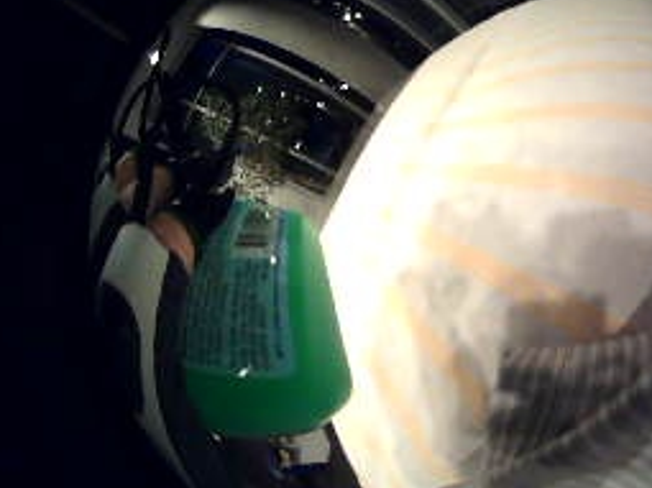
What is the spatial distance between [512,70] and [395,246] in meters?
0.26

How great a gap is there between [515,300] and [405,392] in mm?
121

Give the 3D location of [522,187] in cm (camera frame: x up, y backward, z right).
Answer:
(3.7, -8.7, 12.2)

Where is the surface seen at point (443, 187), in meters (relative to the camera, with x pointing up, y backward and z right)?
(0.055, -0.172, 0.109)

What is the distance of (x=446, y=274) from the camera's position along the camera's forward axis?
0.456ft

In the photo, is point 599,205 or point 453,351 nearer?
point 599,205

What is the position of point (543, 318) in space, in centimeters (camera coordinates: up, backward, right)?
(-4.3, -5.9, 10.1)

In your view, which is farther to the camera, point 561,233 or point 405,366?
point 405,366

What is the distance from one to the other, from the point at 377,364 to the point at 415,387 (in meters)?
0.06

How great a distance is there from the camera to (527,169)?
0.278ft

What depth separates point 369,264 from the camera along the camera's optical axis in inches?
10.82

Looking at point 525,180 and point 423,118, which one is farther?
point 423,118

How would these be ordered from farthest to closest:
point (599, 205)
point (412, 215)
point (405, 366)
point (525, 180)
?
1. point (412, 215)
2. point (405, 366)
3. point (525, 180)
4. point (599, 205)

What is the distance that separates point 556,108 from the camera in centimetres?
6.1

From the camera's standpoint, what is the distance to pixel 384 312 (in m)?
0.21

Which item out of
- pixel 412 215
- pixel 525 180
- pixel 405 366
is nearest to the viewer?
pixel 525 180

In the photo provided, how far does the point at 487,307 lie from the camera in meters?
0.10

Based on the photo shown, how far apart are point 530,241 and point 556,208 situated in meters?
0.03

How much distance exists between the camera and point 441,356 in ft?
0.39

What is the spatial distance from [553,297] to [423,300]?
10.6 cm

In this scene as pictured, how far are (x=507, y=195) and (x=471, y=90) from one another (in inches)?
7.82

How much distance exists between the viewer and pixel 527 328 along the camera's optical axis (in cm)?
6.6

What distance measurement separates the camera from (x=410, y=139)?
0.30 meters
